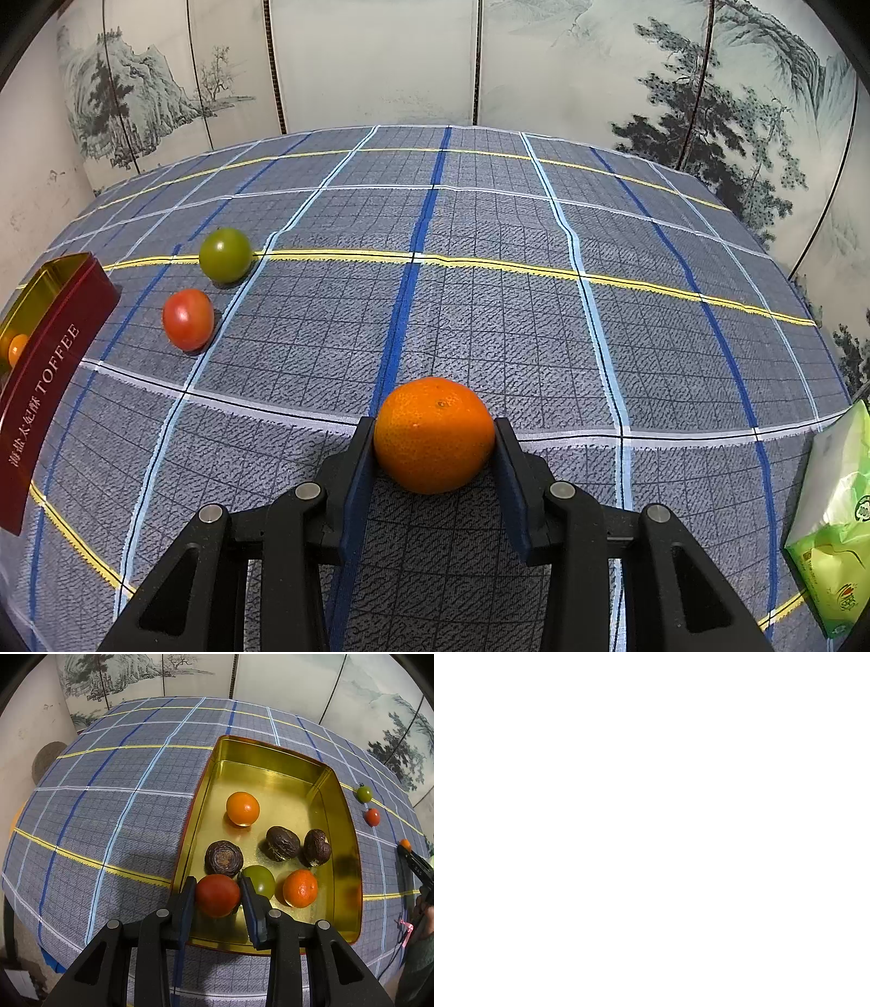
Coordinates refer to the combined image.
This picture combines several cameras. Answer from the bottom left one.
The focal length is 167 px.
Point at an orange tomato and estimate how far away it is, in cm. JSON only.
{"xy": [242, 808], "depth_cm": 16.4}
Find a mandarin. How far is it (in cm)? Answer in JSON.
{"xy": [300, 888], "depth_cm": 13.1}
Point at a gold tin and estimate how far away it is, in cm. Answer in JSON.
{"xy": [271, 752], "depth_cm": 20.3}
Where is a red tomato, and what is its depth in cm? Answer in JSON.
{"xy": [218, 895], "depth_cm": 9.7}
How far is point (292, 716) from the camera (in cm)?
39.5
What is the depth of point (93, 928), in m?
0.121
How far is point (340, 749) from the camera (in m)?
0.338
